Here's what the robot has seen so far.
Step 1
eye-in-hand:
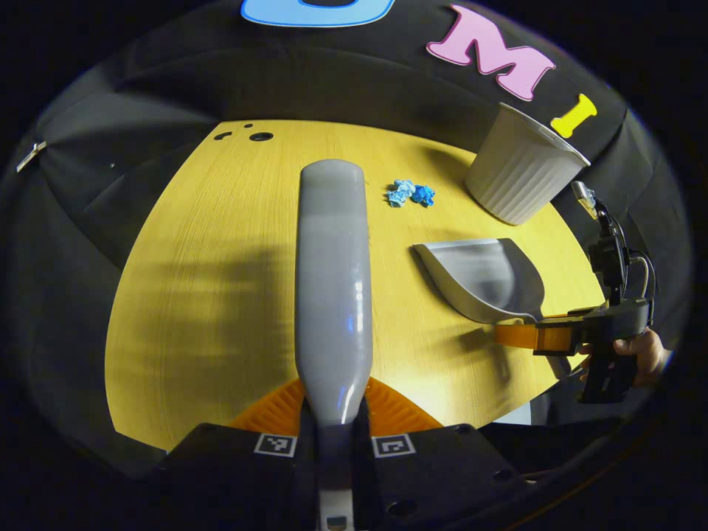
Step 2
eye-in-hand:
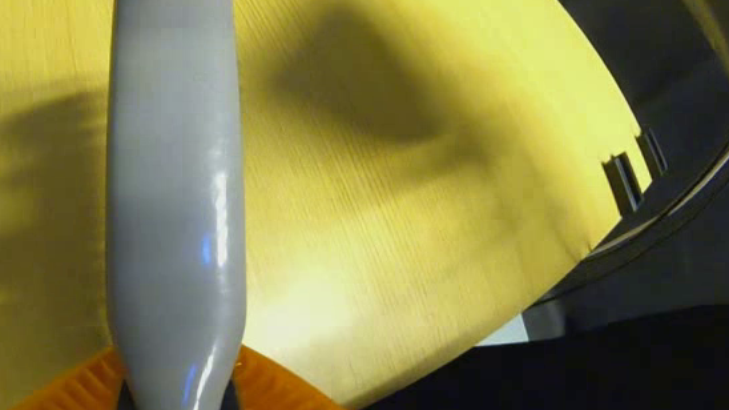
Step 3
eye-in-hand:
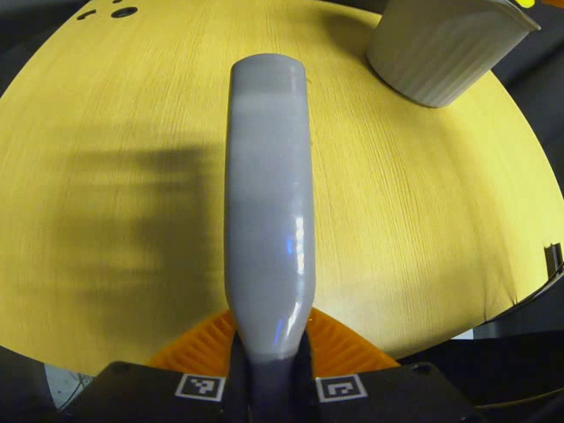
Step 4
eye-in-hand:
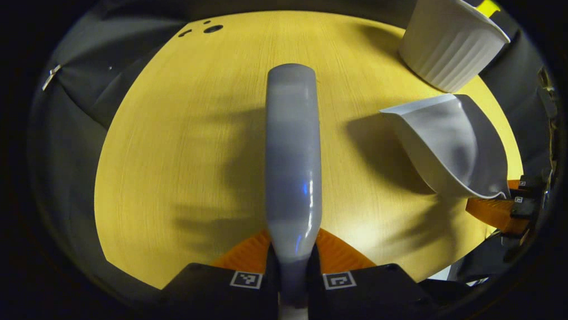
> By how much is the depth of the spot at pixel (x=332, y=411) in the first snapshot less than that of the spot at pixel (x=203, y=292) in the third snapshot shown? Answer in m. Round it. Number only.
0.12
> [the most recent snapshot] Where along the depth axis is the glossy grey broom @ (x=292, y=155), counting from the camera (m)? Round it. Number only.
0.11
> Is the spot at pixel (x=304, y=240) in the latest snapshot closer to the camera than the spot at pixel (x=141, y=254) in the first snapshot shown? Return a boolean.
true
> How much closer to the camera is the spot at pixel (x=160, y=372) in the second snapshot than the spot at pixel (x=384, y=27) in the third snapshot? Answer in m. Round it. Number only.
0.18
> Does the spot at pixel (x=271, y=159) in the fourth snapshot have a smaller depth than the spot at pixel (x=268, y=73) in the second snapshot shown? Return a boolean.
true
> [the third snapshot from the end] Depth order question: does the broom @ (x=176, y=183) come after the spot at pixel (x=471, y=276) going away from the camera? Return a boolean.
false
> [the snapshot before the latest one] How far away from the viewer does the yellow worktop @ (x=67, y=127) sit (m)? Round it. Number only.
0.22
